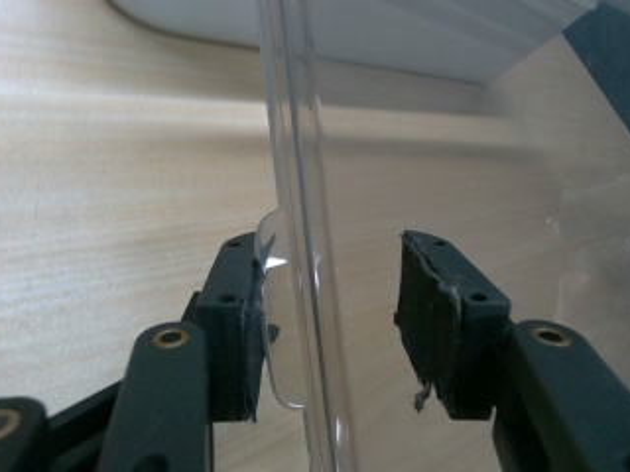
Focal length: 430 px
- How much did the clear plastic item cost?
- I can't tell its price from the photo.
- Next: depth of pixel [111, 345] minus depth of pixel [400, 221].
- approximately -8.5 centimetres
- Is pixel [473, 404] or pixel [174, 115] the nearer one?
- pixel [473, 404]
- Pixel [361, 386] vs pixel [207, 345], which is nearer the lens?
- pixel [207, 345]
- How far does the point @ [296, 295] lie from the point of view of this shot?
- approximately 10.2 centimetres
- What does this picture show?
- A black two-fingered gripper is open around the edge of a clear plastic object on a light wood-grain surface, with a whitish object behind it.
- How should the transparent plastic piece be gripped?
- Gently by its edge, without squeezing hard.
